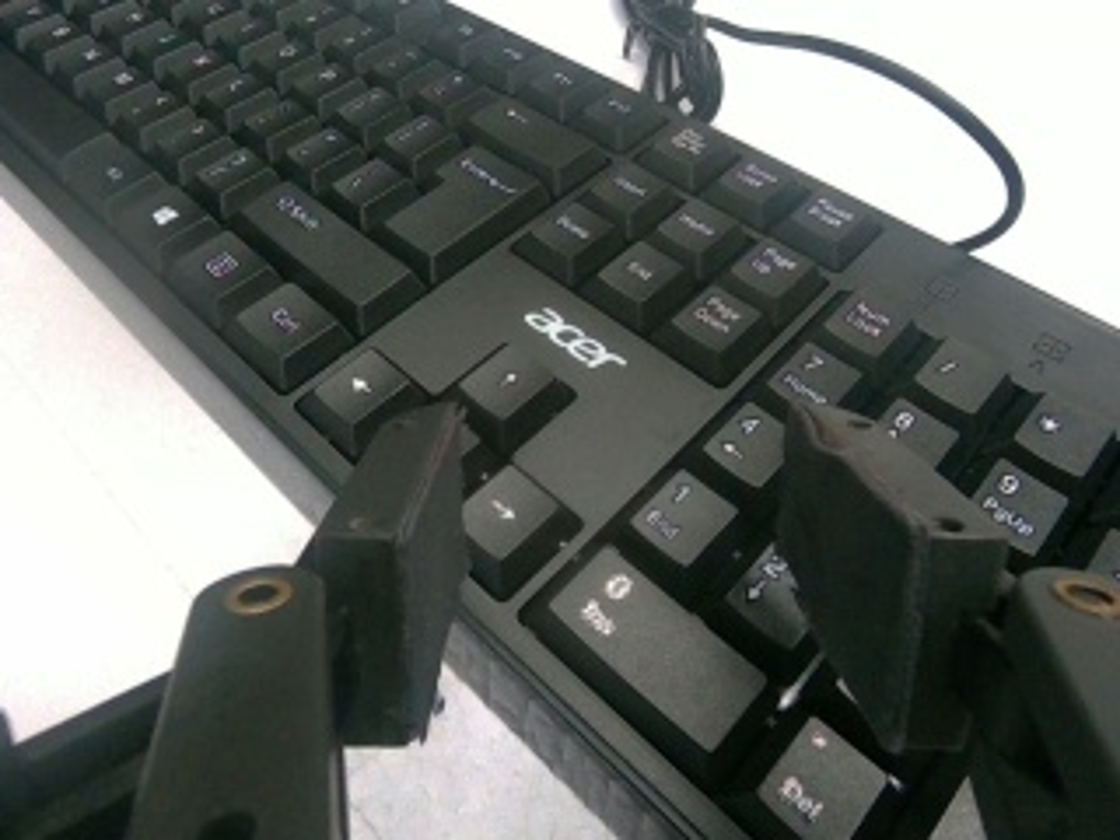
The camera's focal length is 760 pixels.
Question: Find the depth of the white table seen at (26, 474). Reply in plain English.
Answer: Around 0.152 meters.

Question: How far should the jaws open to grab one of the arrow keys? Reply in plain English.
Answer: That'd be about 0.017 meters.

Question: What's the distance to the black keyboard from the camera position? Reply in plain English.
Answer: Somewhere near 0.151 meters.

